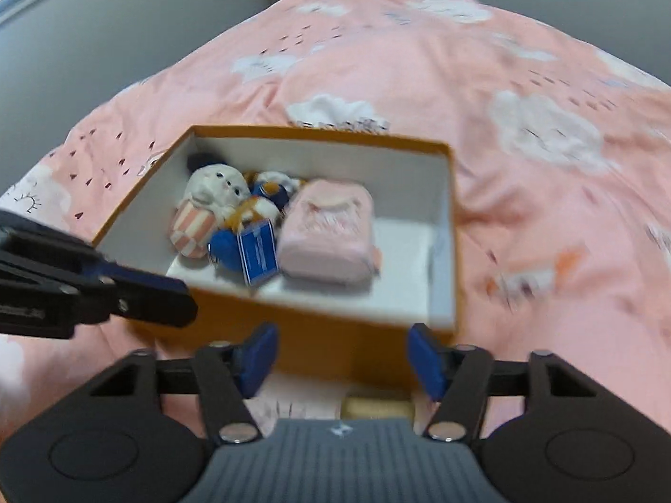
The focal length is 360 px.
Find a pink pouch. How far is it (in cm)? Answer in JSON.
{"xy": [330, 229], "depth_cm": 33.6}
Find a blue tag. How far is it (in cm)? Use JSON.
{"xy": [250, 238], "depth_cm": 33.0}
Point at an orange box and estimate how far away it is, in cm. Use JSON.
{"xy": [312, 324], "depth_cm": 22.3}
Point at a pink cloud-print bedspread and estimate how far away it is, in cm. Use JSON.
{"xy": [539, 163], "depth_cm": 39.9}
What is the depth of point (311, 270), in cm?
32.7
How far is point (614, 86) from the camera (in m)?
0.56
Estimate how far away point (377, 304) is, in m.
0.35
